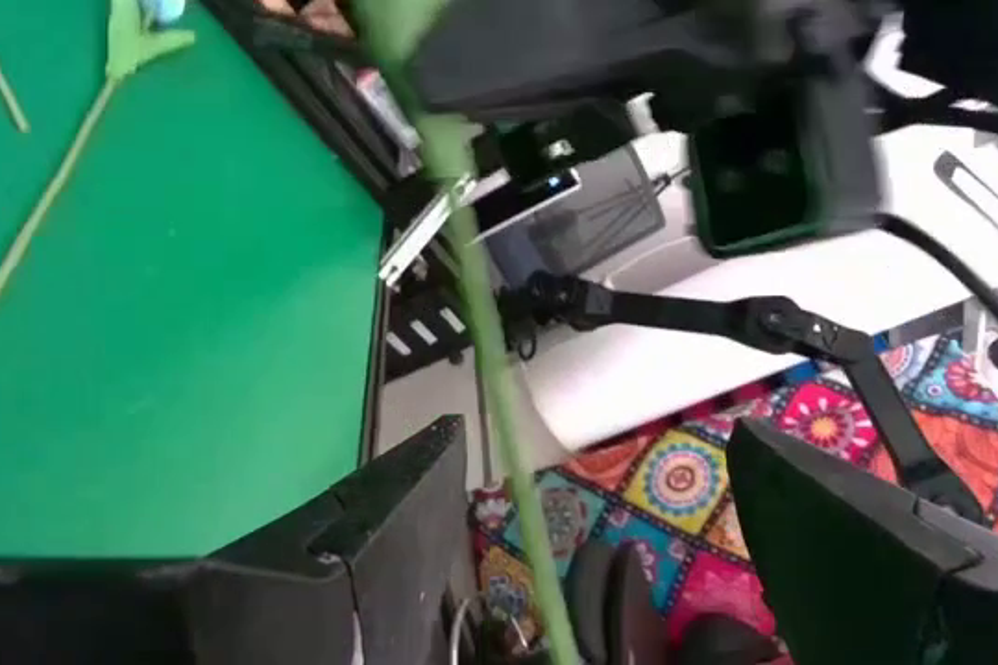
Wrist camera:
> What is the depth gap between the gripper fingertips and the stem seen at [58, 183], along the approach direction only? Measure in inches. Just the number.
9.0
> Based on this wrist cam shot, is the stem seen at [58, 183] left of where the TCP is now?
Yes.
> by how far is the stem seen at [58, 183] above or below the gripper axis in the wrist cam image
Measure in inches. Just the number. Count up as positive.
1.0
